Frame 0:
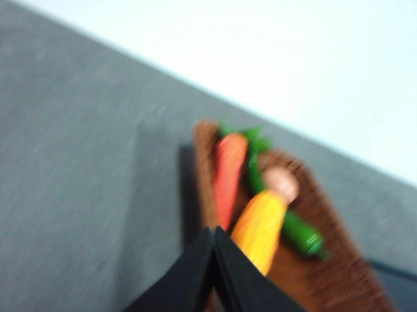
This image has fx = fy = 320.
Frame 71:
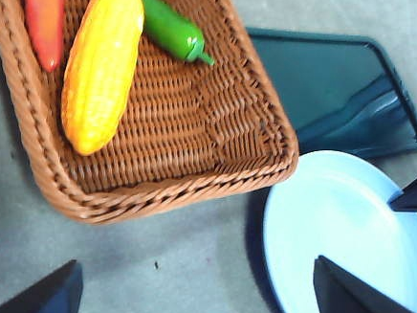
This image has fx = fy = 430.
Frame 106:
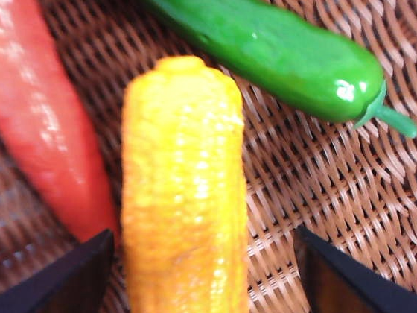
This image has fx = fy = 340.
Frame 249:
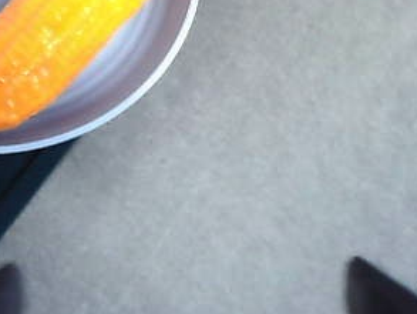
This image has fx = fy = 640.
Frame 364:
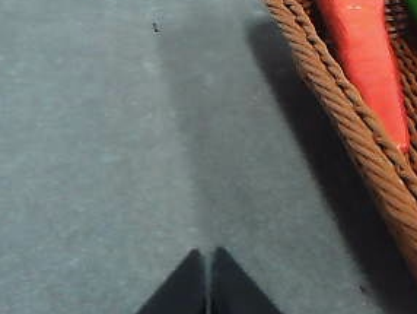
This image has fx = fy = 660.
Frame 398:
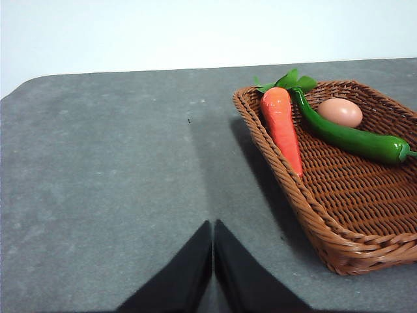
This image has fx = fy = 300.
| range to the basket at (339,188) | 314 mm |
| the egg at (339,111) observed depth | 400 mm |
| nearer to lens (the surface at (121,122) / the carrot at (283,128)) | The carrot at (283,128) |
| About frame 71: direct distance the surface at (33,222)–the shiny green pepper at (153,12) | 199 mm |
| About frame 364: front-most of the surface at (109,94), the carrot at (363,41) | The carrot at (363,41) |
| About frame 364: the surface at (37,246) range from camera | 303 mm |
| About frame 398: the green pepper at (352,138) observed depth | 356 mm |
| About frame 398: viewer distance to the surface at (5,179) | 359 mm |
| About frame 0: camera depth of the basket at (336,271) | 357 mm |
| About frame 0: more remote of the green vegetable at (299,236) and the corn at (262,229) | The green vegetable |
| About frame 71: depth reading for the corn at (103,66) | 301 mm |
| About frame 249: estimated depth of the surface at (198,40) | 338 mm |
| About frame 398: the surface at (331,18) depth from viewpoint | 706 mm |
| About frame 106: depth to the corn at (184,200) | 110 mm |
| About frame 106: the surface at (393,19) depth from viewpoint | 135 mm |
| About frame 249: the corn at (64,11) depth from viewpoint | 267 mm |
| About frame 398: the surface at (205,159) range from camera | 386 mm |
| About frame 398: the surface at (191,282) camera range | 77 mm |
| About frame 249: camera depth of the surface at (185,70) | 334 mm |
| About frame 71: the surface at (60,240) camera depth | 290 mm |
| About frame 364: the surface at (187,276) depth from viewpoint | 112 mm |
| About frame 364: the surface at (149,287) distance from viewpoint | 283 mm |
